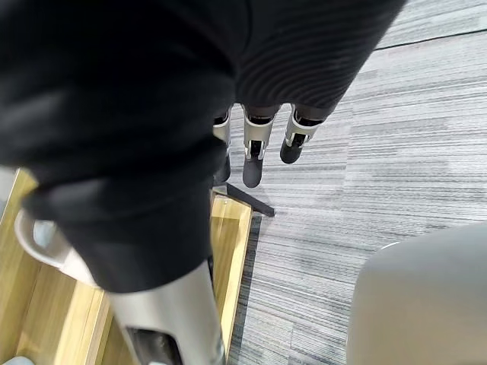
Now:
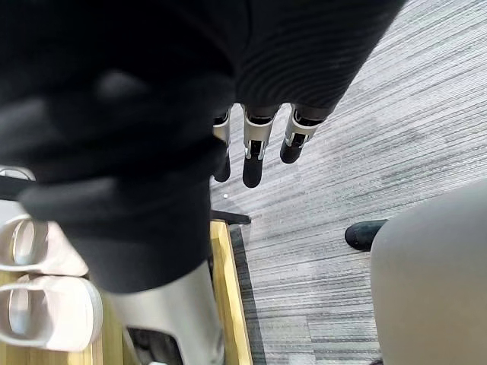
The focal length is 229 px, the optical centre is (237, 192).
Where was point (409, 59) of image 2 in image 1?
out of view
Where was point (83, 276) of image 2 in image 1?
hidden
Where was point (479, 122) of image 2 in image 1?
out of view
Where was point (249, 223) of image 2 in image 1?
[272, 216]
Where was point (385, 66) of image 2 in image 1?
[482, 112]
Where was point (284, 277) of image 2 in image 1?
[287, 280]
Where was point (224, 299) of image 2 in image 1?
[223, 278]
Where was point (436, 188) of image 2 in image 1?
hidden
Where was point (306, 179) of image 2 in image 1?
[347, 197]
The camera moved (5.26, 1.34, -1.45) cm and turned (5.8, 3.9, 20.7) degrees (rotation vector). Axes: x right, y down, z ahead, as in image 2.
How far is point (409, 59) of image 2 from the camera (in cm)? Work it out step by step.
Match in image 1: out of view, so can't triangulate
Depth ≈ 52.8 cm
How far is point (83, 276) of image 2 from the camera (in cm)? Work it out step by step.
Match in image 1: hidden, so can't triangulate
Depth ≈ 29.3 cm
